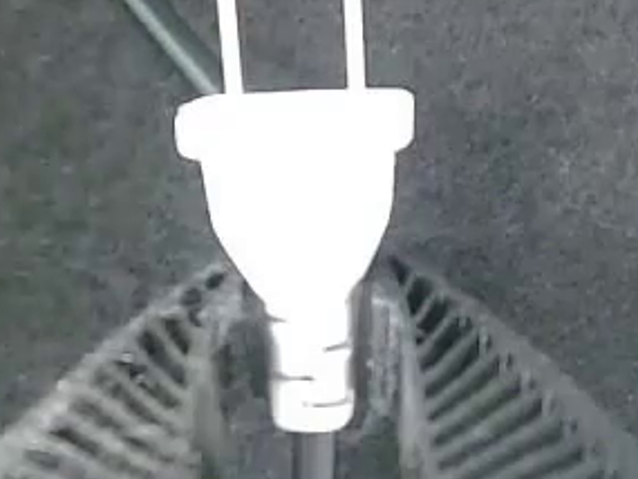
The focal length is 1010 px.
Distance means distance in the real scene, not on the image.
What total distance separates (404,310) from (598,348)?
0.155ft

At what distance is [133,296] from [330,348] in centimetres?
4.4

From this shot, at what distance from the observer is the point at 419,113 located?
155mm

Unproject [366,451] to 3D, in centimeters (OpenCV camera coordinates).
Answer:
(0.7, 3.1, 15.2)

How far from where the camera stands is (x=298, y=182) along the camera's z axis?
113 mm

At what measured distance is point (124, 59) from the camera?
156 millimetres

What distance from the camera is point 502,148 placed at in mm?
155

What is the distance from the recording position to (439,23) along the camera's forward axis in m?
0.156

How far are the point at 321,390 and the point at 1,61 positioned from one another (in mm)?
74

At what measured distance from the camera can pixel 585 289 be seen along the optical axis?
15.4 cm

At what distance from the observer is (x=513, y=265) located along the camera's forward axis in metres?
0.154

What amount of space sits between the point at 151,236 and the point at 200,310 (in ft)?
0.125

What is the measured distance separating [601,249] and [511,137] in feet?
0.072

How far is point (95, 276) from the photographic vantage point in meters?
0.155

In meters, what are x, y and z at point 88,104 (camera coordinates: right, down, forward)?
(-0.035, -0.021, 0.155)

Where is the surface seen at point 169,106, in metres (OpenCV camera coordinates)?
(-0.023, -0.020, 0.155)

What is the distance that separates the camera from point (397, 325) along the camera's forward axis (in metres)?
0.118

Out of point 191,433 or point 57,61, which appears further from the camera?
point 57,61

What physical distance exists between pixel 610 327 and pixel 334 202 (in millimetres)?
60
